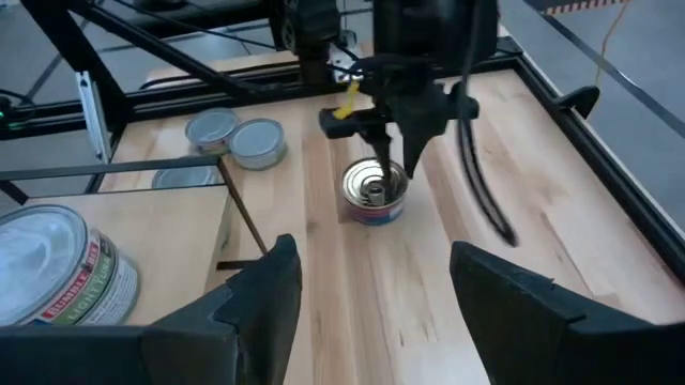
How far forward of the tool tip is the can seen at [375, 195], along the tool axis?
roughly 0.312 m
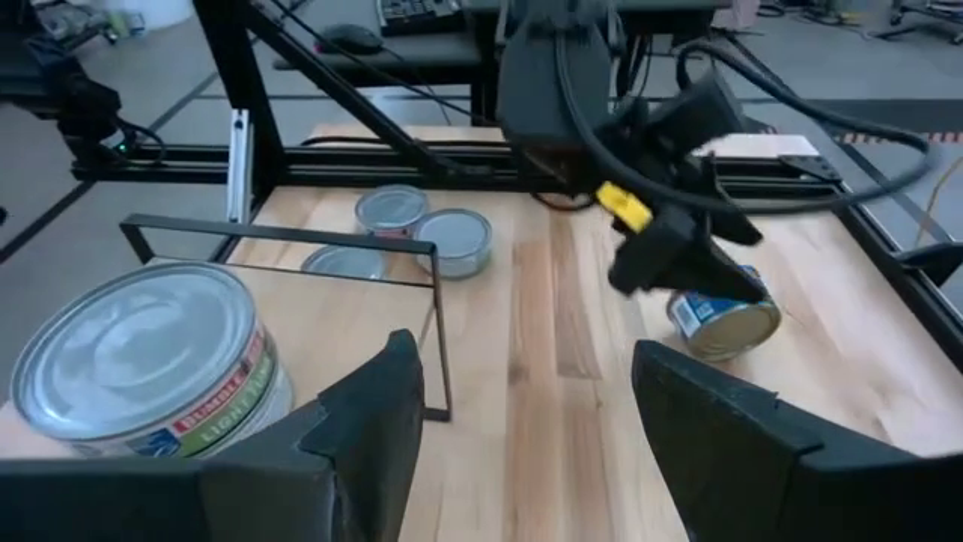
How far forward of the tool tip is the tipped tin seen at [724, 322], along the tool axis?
roughly 0.266 m
